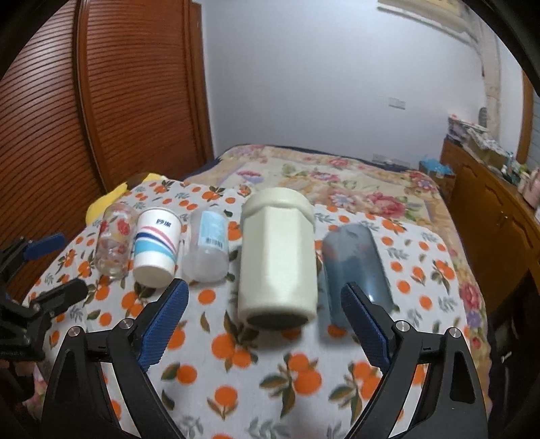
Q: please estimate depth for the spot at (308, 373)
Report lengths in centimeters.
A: 15.2 centimeters
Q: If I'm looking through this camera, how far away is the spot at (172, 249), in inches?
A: 9.0 inches
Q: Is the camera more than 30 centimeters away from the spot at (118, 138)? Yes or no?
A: yes
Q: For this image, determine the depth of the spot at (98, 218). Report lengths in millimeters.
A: 341 millimeters
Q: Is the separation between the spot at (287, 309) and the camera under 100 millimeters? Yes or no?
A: no
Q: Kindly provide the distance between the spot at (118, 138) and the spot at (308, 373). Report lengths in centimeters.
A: 98.0 centimeters
